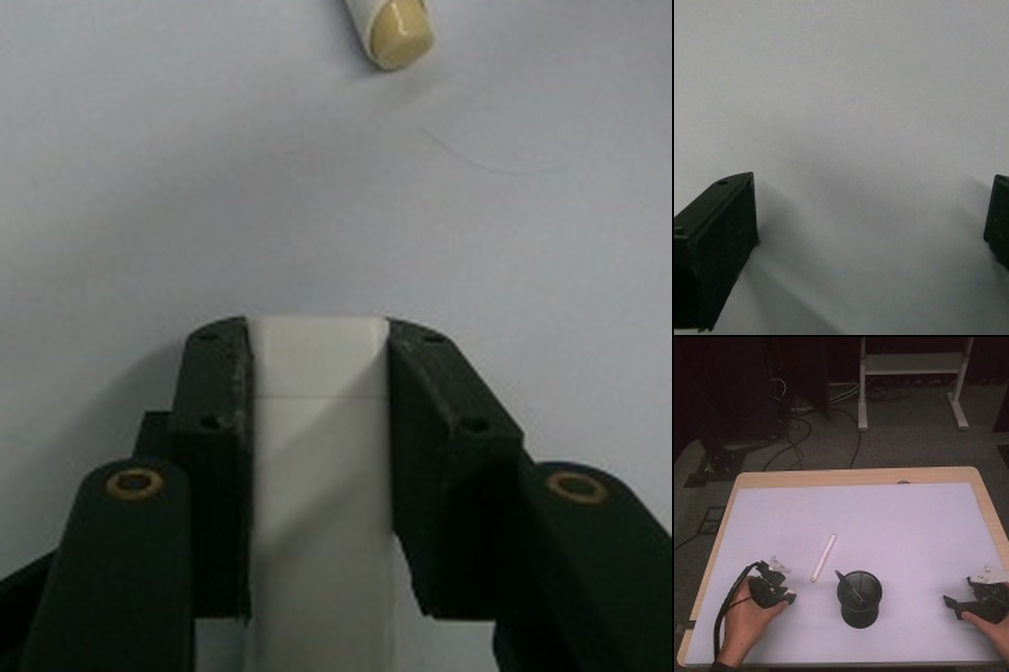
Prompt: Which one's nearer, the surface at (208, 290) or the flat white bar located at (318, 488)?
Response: The flat white bar located at (318, 488).

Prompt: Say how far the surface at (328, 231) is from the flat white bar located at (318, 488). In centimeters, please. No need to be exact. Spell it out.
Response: Five centimetres.

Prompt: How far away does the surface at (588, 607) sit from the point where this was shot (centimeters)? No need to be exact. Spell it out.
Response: Six centimetres.

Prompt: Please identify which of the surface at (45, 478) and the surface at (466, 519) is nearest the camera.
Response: The surface at (466, 519).

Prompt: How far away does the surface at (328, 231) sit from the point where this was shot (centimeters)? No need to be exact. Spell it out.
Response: Twelve centimetres.

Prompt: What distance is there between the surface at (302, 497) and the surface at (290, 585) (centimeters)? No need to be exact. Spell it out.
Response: One centimetre.

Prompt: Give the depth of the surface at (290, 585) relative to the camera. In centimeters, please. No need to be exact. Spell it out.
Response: Eight centimetres.

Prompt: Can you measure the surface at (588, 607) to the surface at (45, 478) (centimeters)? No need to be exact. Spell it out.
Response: Eight centimetres.

